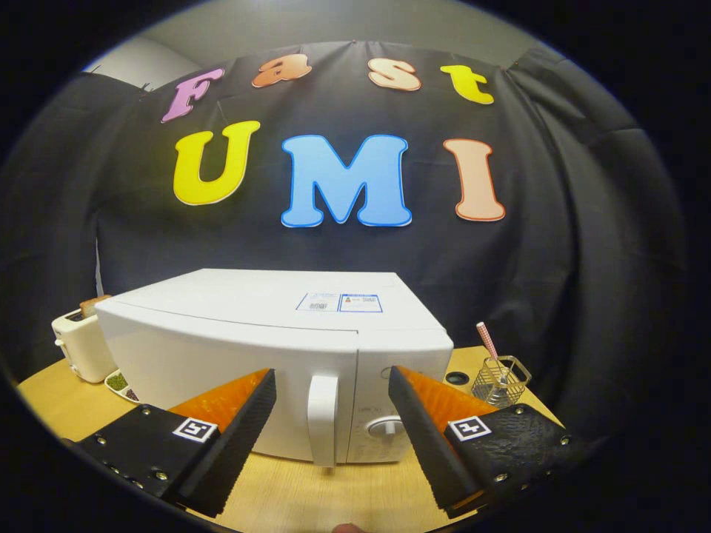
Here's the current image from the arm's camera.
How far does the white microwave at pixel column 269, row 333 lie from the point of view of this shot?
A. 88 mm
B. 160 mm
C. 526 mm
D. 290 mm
B.
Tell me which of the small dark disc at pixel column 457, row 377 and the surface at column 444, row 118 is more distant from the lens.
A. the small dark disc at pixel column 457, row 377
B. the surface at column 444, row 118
B.
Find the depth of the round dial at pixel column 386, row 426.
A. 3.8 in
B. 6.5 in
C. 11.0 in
B.
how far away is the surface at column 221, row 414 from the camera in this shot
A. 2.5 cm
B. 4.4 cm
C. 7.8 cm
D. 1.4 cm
C.
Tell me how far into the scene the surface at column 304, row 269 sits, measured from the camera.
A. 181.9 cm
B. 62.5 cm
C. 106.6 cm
B.
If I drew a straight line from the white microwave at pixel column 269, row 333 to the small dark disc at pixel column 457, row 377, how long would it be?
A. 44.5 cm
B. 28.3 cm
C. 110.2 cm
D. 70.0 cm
A.
